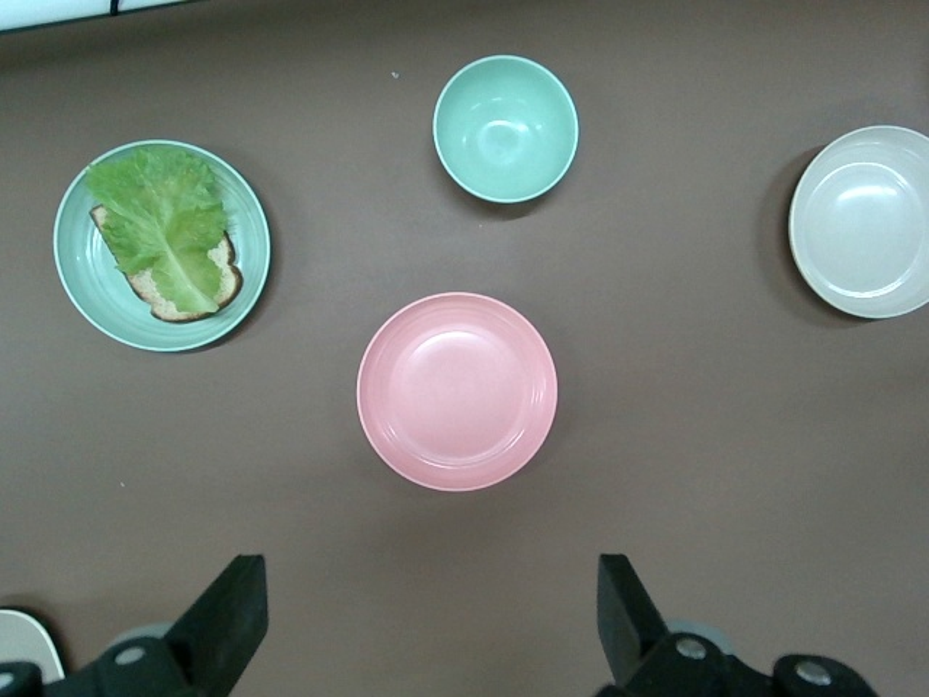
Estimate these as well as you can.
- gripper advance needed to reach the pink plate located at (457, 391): 16 inches
